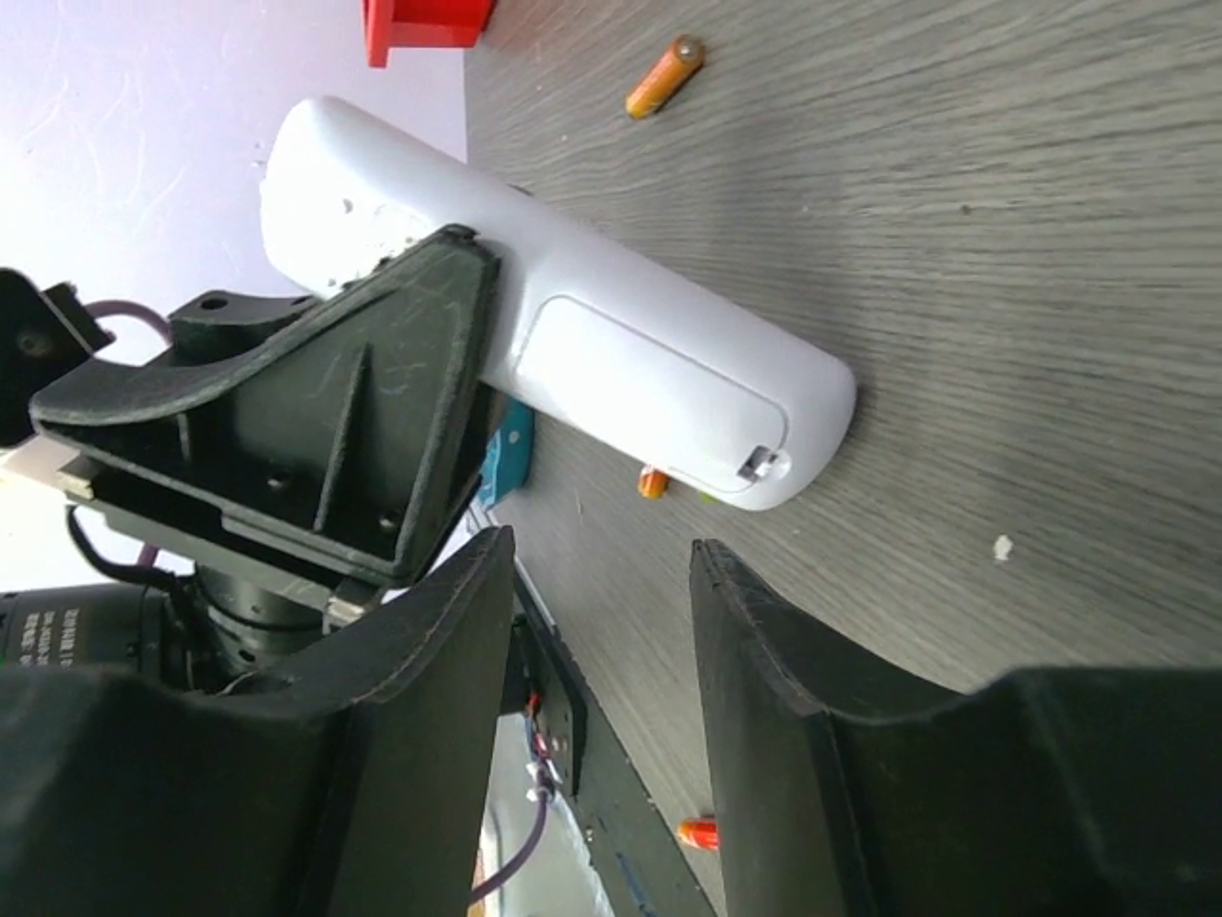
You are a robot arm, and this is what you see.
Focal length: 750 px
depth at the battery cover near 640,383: 16.2 cm.
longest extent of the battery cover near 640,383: 5.6 cm.
